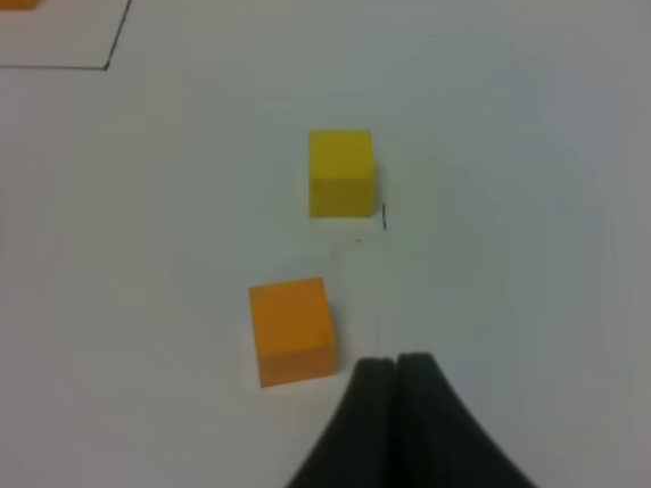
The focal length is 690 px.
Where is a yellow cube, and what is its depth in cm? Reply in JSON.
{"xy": [343, 180], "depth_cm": 42.2}
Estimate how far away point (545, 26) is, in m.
0.594
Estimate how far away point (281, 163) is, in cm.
47.3
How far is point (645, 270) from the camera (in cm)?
44.3
